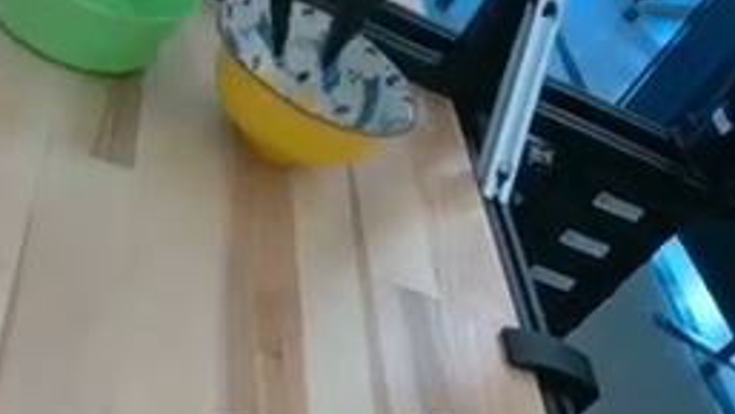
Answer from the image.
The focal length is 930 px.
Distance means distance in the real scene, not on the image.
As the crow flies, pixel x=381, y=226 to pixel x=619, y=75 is 322.7 cm.
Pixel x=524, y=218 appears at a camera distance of 78.0 cm.
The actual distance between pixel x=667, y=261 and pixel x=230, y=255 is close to 263.3 cm.
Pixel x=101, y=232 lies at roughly 41.1 cm from the camera.
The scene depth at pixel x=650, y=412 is 229.6 cm.
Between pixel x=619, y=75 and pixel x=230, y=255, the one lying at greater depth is pixel x=619, y=75.
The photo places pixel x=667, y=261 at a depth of 289.7 cm.
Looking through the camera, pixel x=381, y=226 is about 53.7 cm away.
